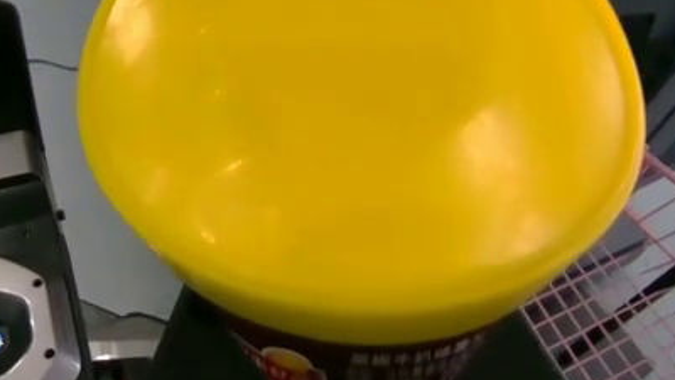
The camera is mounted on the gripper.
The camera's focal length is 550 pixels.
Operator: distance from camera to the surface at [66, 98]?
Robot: 132.1 centimeters
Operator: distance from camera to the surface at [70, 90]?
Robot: 133.3 centimeters
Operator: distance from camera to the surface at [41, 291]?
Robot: 39.1 centimeters
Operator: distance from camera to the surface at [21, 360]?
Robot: 36.3 centimeters
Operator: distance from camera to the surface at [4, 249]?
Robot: 41.5 centimeters
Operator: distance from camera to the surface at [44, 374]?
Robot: 36.1 centimeters
